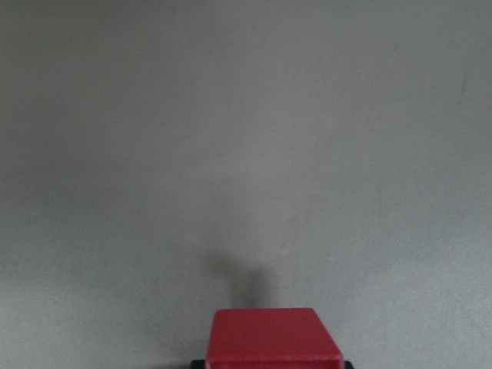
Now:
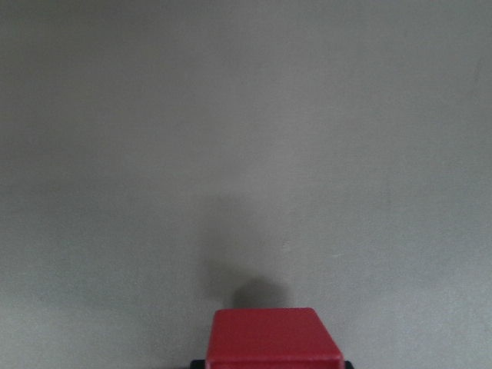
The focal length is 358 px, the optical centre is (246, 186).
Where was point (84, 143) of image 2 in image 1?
[94, 154]
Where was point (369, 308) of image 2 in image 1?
[363, 306]
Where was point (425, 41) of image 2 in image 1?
[414, 55]
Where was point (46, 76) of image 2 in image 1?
[56, 91]
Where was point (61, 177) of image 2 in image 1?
[72, 187]
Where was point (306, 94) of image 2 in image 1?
[302, 106]
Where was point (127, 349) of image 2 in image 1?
[137, 348]
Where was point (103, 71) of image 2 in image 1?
[110, 86]
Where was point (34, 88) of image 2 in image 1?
[45, 103]
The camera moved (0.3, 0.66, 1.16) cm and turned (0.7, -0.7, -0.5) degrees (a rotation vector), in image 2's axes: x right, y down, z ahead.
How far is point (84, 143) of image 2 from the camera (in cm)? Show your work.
Same point in image 1: (94, 154)
Lens distortion: small
Without the rotation = (94, 154) rotated by (-0.7, 0.7, 0.5) degrees = (100, 157)
Parallax in x = 100 - 84 = 16 px
Pixels from centre = 100 - 246 = -146 px
Depth = (focal length * move right - pixels from centre * move ahead) / parallax = (358 * 0.3 - (-146) * 1.16) / 16 = (107.4 - (-169.36)) / 16 = 276.76 / 16 = 17.3 cm
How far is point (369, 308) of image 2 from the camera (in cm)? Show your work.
Same point in image 1: (363, 306)
Lens distortion: small
Without the rotation = (363, 306) rotated by (-0.7, 0.7, 0.5) degrees = (367, 312)
Parallax in y = 312 - 308 = 4 px, too small to triangulate
Estimated depth ≈ 19.3 cm
